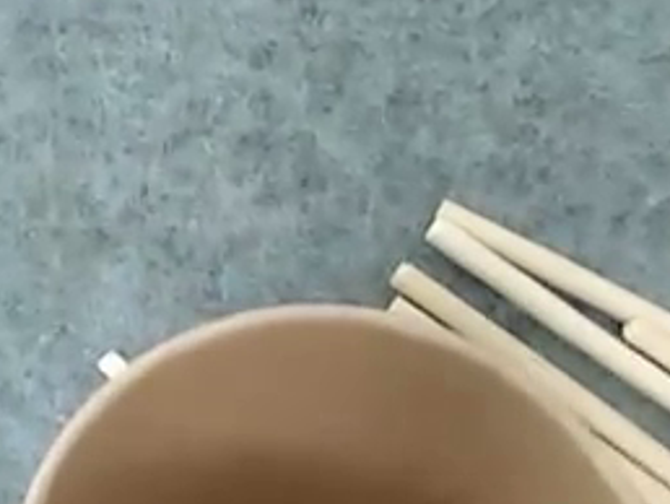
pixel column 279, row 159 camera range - 247 millimeters
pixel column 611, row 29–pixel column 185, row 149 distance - 97 millimeters
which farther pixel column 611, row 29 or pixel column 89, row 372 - Pixel column 611, row 29
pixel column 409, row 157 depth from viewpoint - 254 millimeters
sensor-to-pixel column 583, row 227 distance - 260 millimeters
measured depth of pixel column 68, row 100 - 238 millimeters
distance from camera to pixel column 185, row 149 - 242 millimeters
